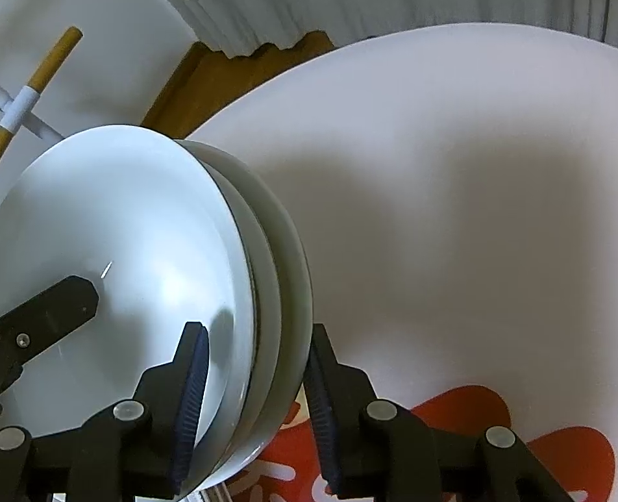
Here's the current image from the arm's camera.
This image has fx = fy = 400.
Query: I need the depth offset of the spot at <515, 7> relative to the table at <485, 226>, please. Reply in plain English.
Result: The spot at <515, 7> is 26.2 inches farther back.
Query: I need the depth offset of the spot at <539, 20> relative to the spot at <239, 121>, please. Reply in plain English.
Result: The spot at <539, 20> is 22.2 inches farther back.
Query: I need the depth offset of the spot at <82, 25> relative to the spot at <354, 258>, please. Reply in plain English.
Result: The spot at <82, 25> is 37.1 inches farther back.
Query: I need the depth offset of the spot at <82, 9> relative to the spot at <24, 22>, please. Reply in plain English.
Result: The spot at <82, 9> is 6.6 inches farther back.
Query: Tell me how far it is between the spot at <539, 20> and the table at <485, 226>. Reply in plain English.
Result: Somewhere around 42.2 inches.
